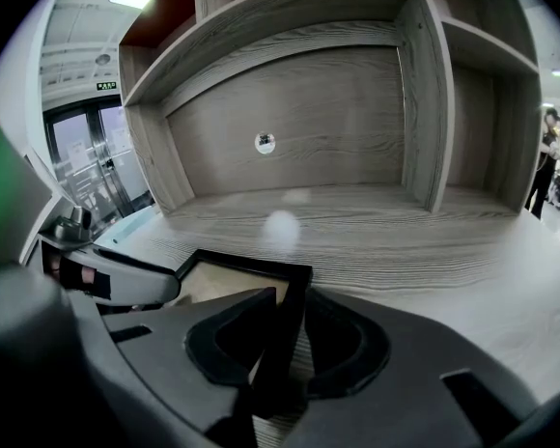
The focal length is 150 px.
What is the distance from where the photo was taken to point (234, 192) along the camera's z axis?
404 mm

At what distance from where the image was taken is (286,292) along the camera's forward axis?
118 millimetres

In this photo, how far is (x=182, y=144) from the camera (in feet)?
1.208

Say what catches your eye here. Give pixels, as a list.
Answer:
- person [547,159]

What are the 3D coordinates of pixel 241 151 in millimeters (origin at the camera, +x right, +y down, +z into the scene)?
(-96, -179, 331)

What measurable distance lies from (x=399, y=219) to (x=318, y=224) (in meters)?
0.114

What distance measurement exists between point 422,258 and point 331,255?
0.095 metres

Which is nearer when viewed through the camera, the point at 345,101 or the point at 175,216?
the point at 345,101

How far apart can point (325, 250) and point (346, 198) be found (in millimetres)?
134

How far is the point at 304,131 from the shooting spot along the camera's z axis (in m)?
0.264

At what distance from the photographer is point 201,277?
145 mm

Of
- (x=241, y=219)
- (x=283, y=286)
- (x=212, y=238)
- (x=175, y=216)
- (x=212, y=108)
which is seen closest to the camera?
(x=283, y=286)

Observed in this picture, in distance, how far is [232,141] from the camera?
0.323 meters

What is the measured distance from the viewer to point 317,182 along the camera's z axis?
1.042 ft

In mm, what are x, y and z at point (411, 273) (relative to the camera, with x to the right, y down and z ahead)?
(118, 47, 99)

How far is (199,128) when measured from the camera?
324 millimetres

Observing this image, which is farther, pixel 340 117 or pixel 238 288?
pixel 340 117

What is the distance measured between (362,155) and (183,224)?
0.410 m
